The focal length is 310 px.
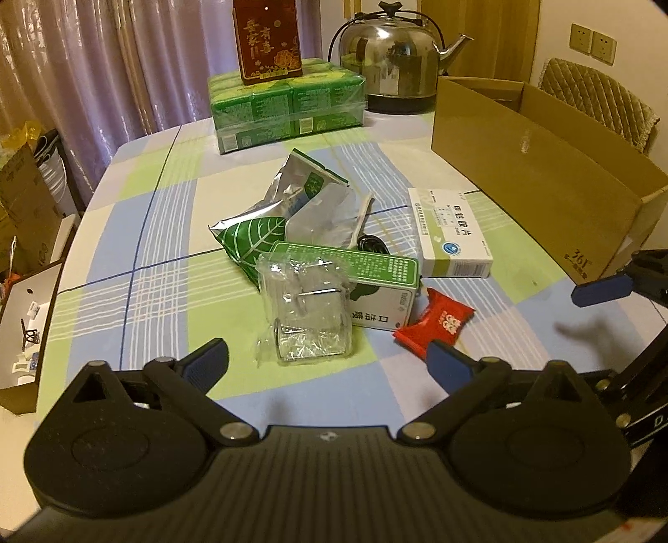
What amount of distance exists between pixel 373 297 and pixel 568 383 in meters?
0.163

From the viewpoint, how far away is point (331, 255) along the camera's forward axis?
232 mm

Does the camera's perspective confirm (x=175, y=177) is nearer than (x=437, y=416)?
No

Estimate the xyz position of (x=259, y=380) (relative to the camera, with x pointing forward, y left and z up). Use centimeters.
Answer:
(22.3, 5.3, -8.6)

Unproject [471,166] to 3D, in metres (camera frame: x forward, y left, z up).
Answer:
(0.389, -0.199, 0.140)

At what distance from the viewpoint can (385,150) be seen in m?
0.463

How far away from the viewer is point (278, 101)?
0.442m

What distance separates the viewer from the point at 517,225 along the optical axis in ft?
1.100

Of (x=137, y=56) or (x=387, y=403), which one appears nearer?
(x=387, y=403)

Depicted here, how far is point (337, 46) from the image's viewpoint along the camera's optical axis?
546mm

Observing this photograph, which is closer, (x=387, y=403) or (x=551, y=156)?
(x=387, y=403)

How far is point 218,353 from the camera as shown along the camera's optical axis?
0.121 meters

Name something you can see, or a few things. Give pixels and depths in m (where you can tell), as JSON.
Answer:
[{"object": "open cardboard box", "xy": [542, 171], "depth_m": 0.269}, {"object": "green-and-white carton", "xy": [375, 284], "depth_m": 0.215}, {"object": "red box", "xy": [267, 40], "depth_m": 0.406}, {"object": "quilted chair", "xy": [601, 100]}, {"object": "red snack packet", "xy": [436, 323], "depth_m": 0.228}, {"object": "white medicine box", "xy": [449, 232], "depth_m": 0.293}]

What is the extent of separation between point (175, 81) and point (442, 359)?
4.962ft

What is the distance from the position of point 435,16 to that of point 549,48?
0.460 m

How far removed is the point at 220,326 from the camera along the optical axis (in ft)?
0.843

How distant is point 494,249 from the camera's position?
12.16 inches

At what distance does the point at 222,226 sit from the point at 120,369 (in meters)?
0.165
